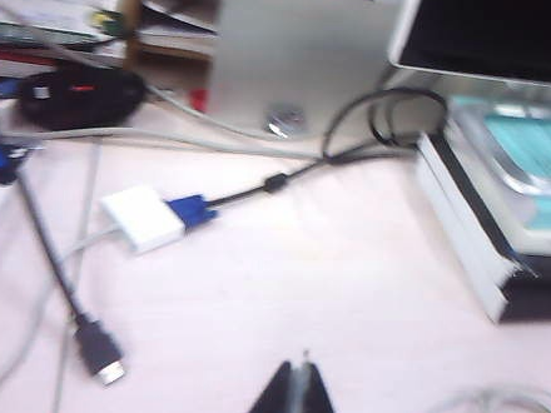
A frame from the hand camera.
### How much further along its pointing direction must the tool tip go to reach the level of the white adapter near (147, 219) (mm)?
301 mm forward.

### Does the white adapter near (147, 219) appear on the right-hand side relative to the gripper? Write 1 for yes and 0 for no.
0

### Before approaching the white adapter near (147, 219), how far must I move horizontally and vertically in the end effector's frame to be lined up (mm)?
157 mm left, then 185 mm down.

